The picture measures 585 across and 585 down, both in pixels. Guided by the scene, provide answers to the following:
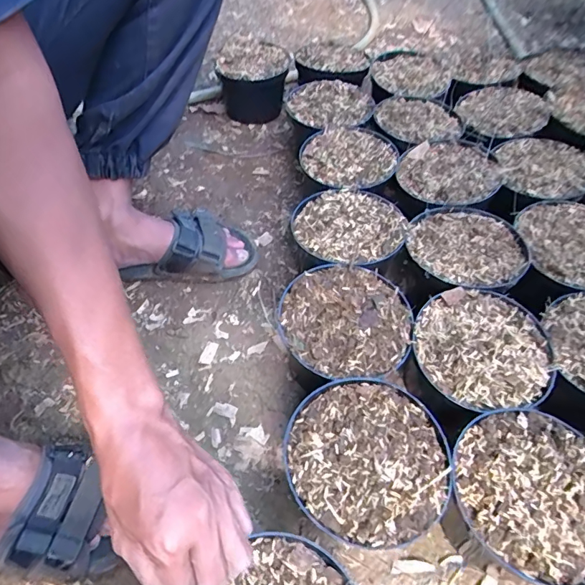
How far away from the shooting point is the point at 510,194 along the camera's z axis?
64.6 cm

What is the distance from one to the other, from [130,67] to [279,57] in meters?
0.47

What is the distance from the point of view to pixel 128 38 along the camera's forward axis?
46.8 centimetres

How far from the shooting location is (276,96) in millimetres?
907

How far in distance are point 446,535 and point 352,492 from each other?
0.462 feet

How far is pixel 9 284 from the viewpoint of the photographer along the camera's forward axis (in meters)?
0.61

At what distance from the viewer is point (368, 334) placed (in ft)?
1.56

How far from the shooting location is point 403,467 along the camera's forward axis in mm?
402

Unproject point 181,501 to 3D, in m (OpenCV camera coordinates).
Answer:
(-0.073, 0.137, 0.293)

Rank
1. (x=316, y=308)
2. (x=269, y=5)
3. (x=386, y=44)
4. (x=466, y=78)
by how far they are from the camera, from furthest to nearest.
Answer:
(x=269, y=5)
(x=386, y=44)
(x=466, y=78)
(x=316, y=308)

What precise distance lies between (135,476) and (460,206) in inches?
20.53

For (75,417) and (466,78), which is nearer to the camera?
(75,417)

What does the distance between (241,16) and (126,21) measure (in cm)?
89.0

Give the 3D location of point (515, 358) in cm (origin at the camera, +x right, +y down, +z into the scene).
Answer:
(23.0, 6.8, 46.4)

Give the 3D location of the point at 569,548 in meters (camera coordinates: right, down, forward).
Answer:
(0.223, 0.205, 0.360)

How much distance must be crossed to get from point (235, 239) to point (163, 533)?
0.44m

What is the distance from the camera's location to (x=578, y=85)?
800 mm

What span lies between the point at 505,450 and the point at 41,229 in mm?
420

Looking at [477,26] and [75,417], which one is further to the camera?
[477,26]

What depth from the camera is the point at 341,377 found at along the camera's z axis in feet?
1.49

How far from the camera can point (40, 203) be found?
0.29m

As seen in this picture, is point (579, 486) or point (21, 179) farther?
point (579, 486)

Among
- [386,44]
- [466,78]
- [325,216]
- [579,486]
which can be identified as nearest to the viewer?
[579,486]
